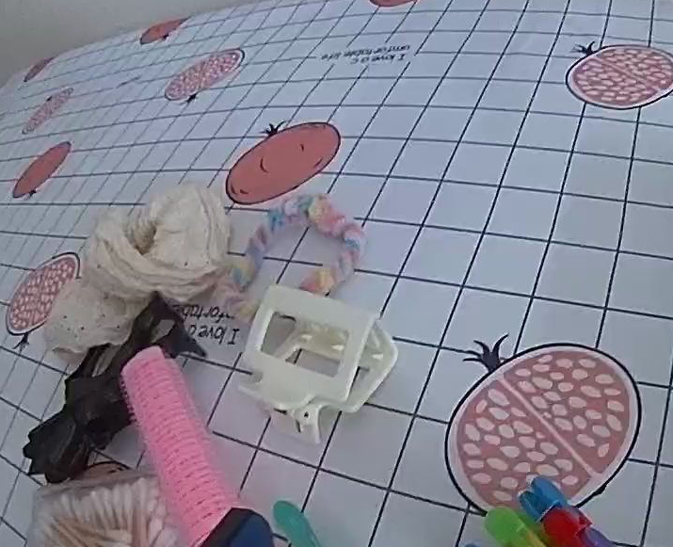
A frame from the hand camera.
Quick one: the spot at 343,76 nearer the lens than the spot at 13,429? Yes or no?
no
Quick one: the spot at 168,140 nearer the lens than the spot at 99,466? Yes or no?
no
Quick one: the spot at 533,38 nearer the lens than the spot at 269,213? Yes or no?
no
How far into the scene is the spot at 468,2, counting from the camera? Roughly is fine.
39 cm
